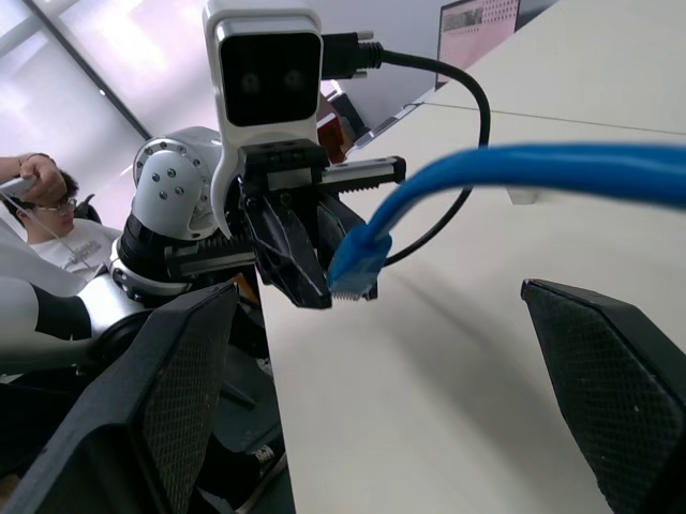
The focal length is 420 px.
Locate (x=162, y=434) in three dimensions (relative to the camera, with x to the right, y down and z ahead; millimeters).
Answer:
(-27, 27, 64)

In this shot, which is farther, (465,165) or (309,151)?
(309,151)

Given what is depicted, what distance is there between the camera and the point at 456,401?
0.257 m

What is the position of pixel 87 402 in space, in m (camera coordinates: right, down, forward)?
(-0.037, 0.021, 0.061)

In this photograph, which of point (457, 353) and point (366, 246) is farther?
point (457, 353)

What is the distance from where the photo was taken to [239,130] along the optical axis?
7.16 inches

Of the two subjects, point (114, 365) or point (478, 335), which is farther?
point (478, 335)

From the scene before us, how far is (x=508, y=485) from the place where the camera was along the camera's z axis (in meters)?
0.205

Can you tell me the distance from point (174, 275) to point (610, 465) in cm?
16.3

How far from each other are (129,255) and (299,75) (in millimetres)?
193

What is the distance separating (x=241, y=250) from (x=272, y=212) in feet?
0.133

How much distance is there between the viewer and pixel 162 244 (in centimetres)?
28.4

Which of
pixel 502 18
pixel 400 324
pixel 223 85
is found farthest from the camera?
pixel 502 18

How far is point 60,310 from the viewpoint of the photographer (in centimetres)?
29.5

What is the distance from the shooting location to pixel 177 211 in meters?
0.263

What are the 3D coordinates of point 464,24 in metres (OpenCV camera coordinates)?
(0.306, -0.575, 1.018)

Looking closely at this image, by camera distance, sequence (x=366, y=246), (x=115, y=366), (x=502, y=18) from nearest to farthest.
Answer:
(x=115, y=366)
(x=366, y=246)
(x=502, y=18)

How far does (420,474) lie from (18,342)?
0.267 meters

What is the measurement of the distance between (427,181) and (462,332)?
0.800ft

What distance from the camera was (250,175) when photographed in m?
0.169

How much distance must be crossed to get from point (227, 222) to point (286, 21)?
0.092 meters

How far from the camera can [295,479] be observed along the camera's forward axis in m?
0.287

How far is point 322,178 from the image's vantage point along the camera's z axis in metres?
0.182
